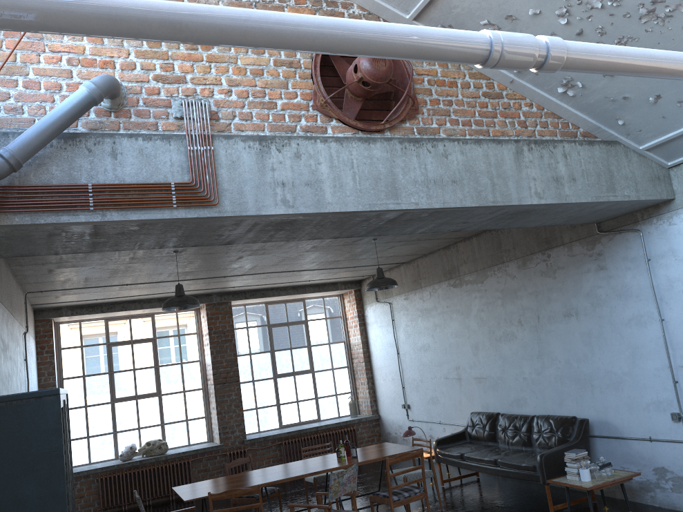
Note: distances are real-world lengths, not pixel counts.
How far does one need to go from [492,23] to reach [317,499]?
269 inches

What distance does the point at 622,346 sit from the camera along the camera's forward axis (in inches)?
296

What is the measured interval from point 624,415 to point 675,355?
3.70 ft

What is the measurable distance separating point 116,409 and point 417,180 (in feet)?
31.4

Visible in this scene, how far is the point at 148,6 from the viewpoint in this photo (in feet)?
4.66

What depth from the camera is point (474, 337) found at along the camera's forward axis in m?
10.3

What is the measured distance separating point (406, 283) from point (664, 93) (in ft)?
23.2

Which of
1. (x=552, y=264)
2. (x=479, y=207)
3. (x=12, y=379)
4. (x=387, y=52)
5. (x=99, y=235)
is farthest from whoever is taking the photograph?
(x=552, y=264)

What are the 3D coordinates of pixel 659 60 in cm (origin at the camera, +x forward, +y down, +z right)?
(210, -67, 109)

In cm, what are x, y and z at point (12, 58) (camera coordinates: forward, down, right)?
(445, -144, -239)

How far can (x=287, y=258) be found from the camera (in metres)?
9.85

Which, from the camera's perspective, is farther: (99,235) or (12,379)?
(12,379)

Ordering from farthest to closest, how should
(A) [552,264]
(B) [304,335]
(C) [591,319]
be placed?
(B) [304,335] → (A) [552,264] → (C) [591,319]

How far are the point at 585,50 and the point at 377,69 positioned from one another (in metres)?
3.43

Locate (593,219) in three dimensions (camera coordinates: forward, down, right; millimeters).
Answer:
(7322, -442, 3013)

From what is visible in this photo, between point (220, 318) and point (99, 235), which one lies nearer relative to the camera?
point (99, 235)

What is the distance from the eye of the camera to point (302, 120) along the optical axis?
5.26 meters

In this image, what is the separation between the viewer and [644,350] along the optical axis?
7.23m

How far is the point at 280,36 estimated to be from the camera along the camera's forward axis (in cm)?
156

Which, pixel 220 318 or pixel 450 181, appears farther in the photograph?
pixel 220 318

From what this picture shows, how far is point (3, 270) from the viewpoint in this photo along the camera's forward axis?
6945 millimetres

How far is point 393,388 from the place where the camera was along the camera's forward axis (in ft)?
42.9

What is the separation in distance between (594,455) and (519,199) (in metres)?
4.17
